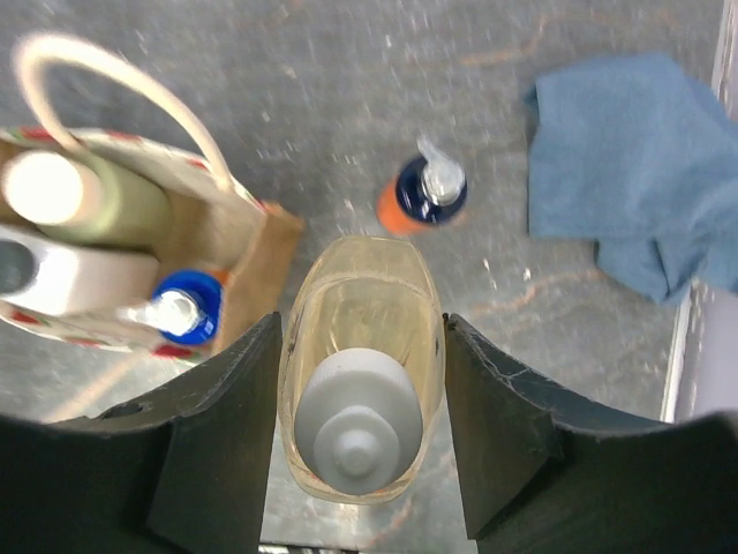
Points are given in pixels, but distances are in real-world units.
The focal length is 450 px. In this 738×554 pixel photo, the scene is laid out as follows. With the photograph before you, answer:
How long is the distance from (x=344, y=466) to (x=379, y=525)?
1.495ft

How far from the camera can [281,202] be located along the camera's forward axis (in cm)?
46.6

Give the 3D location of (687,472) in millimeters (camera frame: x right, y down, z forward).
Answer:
(30, 18, 42)

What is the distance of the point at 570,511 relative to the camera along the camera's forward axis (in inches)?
2.46

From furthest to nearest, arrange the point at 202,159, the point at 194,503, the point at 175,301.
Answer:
1. the point at 202,159
2. the point at 175,301
3. the point at 194,503

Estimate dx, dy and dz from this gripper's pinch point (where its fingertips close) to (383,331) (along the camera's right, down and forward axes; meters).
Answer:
(0.006, -0.002, -0.023)

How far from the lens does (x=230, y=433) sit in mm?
87

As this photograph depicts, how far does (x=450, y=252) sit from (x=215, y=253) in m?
0.246

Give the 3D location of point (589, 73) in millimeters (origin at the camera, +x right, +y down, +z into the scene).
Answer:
(217, -201, 437)

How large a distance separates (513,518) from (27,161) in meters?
0.351

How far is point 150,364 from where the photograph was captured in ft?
1.497

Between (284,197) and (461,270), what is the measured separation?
20.3cm

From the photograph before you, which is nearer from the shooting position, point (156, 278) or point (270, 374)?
point (270, 374)

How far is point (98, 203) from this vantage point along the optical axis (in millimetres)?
321

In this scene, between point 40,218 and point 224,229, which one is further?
point 224,229

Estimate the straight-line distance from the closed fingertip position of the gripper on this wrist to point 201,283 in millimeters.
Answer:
215

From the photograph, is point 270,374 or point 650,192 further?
point 650,192

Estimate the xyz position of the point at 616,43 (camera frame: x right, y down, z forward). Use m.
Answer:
(0.276, -0.262, 0.497)

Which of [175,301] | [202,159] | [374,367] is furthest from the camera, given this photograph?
[202,159]

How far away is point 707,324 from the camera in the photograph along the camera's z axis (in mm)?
526

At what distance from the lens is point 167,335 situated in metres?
0.322

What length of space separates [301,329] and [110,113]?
1.427ft

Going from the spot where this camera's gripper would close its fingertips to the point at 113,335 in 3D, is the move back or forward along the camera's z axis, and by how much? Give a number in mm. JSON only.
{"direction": "forward", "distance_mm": 177}

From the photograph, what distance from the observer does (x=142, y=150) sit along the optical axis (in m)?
0.335

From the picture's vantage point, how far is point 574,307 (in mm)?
500

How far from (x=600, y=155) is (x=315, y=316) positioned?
1.464 feet

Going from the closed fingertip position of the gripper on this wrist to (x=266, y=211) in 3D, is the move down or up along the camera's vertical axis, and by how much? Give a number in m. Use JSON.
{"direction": "up", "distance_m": 0.063}
